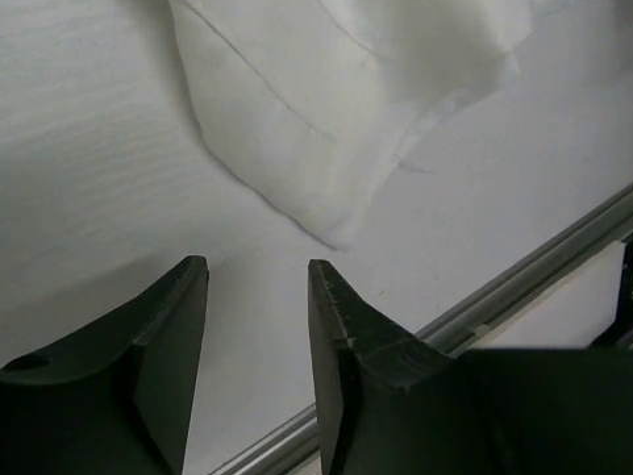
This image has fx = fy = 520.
<question>Looking at this photo, what's the depth of the surface at (x=596, y=163)? [cm]</question>
<answer>Close to 34.2 cm.</answer>
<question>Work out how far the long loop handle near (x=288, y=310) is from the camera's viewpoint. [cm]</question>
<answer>I don't see a long loop handle.</answer>
